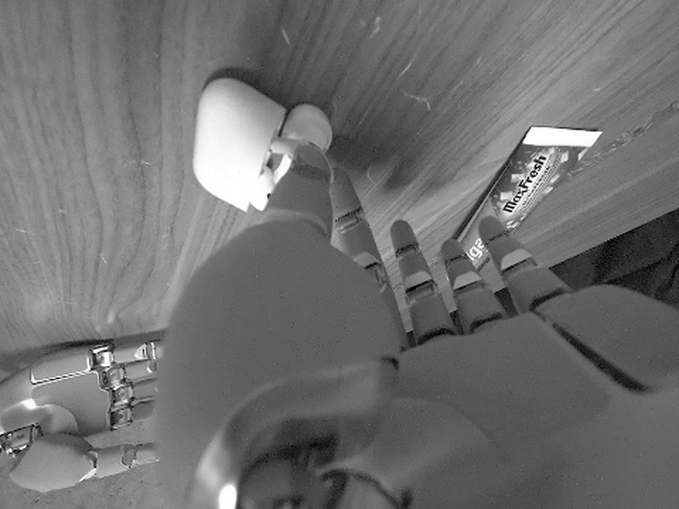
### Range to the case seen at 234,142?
14.1cm.

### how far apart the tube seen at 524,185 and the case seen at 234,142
19.6cm.

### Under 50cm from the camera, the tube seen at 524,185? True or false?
True.

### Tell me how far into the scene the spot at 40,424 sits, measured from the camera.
36.6cm.

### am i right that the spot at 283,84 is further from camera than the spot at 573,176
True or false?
False.

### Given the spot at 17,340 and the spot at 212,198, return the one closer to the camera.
The spot at 212,198.

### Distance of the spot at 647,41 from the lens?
14.6cm.

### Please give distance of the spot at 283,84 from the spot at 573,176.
24.5cm.

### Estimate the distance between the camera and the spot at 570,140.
19.7cm.

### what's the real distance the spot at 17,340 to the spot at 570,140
50.1cm.

